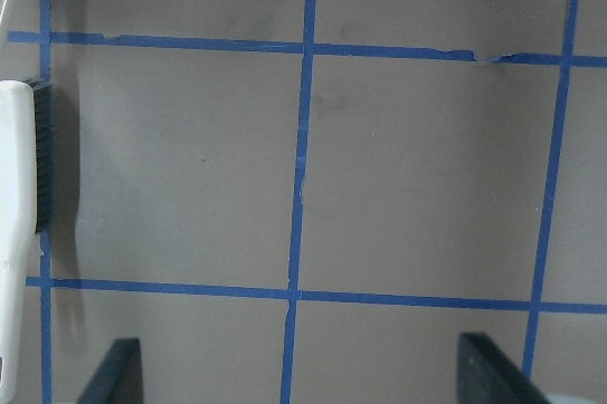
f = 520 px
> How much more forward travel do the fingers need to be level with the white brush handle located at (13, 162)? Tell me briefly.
Around 11.2 inches to go.
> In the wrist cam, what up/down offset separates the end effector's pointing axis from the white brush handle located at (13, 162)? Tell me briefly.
Estimate: 1.2 inches up.
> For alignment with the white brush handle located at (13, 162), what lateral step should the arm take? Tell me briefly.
8.7 inches to the left, roughly.
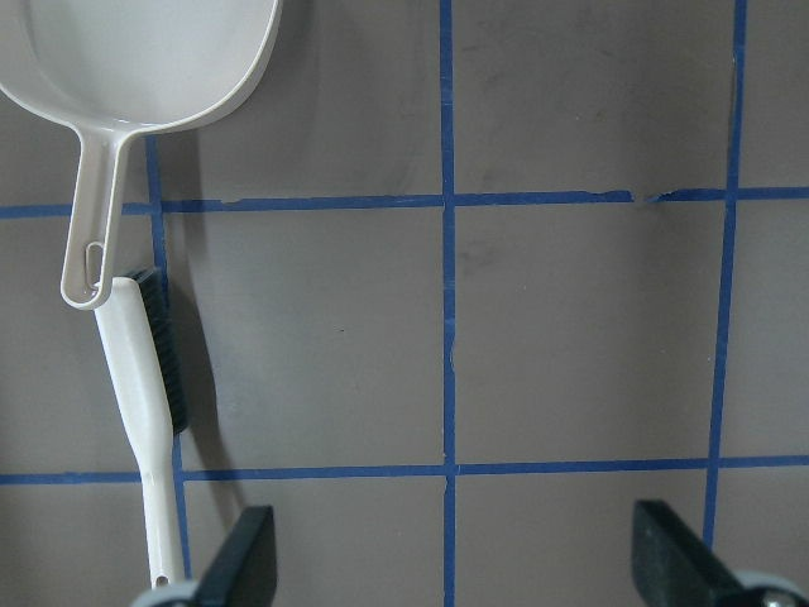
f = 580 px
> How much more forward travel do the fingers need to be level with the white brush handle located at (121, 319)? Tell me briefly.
Around 11.4 inches to go.
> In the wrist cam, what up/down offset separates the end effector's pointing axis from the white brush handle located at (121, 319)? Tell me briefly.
Estimate: 0.8 inches up.
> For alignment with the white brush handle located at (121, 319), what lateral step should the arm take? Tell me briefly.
9.1 inches to the left, roughly.
